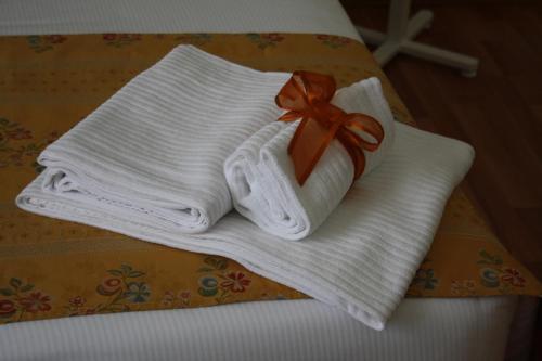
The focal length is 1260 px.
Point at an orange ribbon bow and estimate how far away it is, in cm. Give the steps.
Pixel: (323, 124)
Opposite edges: (285, 84), (364, 167)
Size in pixels = sqrt((364 - 285)^2 + (167 - 84)^2) = 115 px
Real size ≈ 14.7 cm
Distance from the camera = focal length * real size / size in pixels = 1260 * 14.7 / 115 = 161.1 cm
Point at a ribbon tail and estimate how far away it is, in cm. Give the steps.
Pixel: (309, 146)
Opposite edges: (297, 181), (318, 121)
Size in pixels = sqrt((318 - 297)^2 + (181 - 121)^2) = 64 px
Real size ≈ 7.9 cm
Distance from the camera = focal length * real size / size in pixels = 1260 * 7.9 / 64 = 155.5 cm
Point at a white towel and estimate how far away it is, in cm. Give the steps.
Pixel: (312, 265)
Opposite edges: (65, 134), (433, 235)
Size in pixels = sqrt((433 - 65)^2 + (235 - 134)^2) = 382 px
Real size ≈ 48.3 cm
Distance from the camera = focal length * real size / size in pixels = 1260 * 48.3 / 382 = 159.3 cm
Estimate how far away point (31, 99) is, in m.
1.861
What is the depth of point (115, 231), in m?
1.580
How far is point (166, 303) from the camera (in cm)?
149.6
